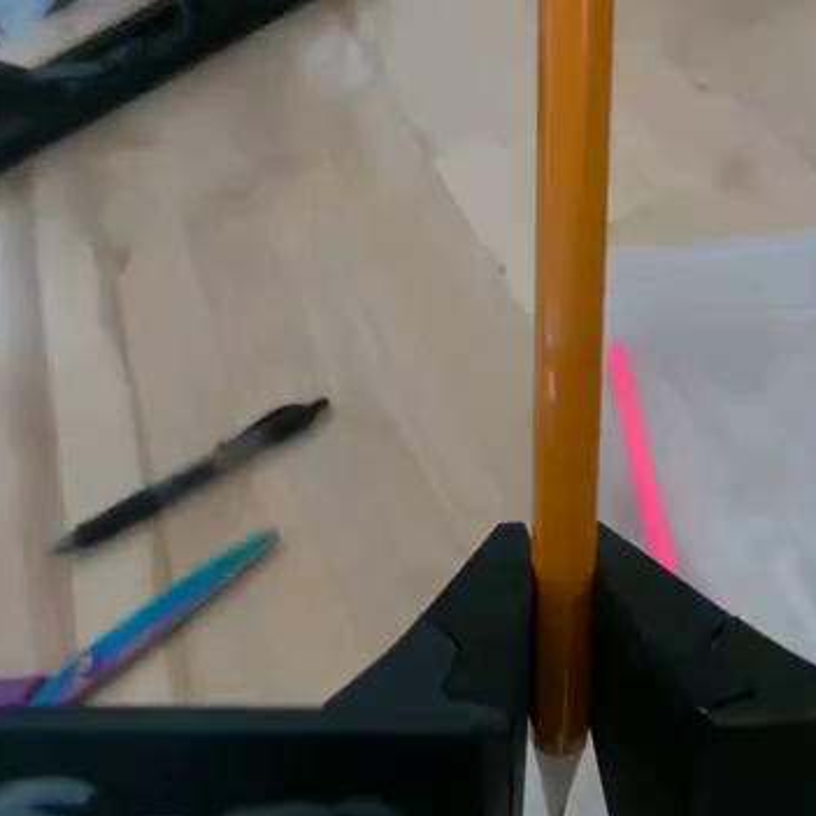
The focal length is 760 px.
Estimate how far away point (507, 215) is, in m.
0.364
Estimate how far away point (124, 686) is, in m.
0.299
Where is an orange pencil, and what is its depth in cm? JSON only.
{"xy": [575, 47], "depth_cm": 7.4}
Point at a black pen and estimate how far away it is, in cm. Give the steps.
Location: (287, 421)
Endpoints: (58, 552), (325, 399)
Apparent size = sqrt((325 - 58)**2 + (552 - 399)**2) = 308 px
Real size ~ 14.0 cm
Distance from the camera = focal length * real size / apparent size = 760 * 14.0 / 308 = 34.5 cm
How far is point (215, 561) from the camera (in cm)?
31.0
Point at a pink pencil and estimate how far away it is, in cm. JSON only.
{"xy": [621, 370], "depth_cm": 30.2}
